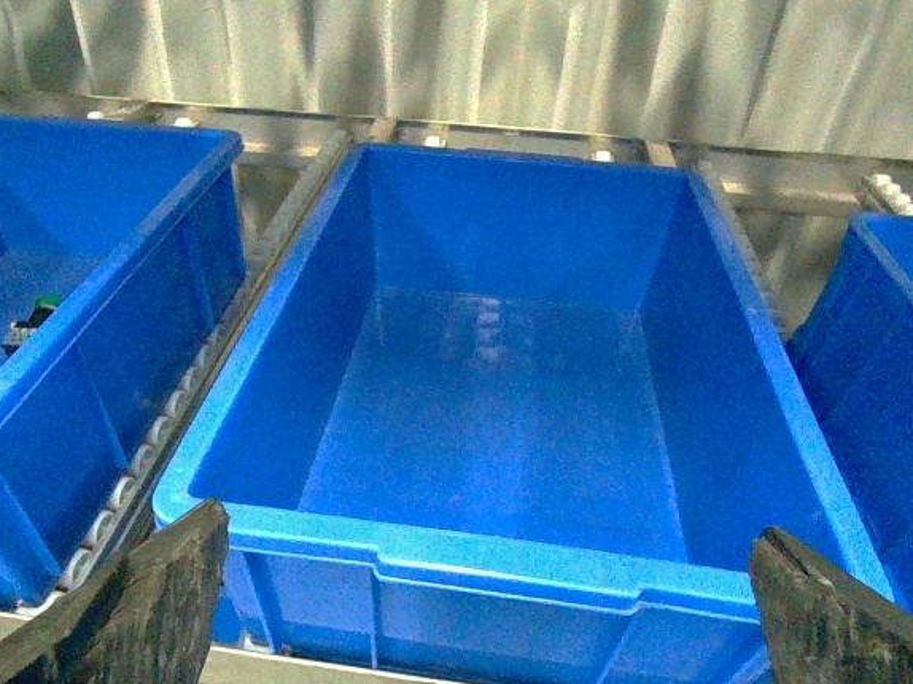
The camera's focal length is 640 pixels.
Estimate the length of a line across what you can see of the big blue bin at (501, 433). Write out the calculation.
Physical size ~ 35.4 cm
Edges: (218, 379), (833, 460)
Size in pixels = sqrt((833 - 218)**2 + (460 - 379)**2) = 620 px
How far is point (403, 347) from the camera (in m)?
0.696
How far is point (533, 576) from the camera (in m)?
0.283
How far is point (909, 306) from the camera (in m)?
0.477
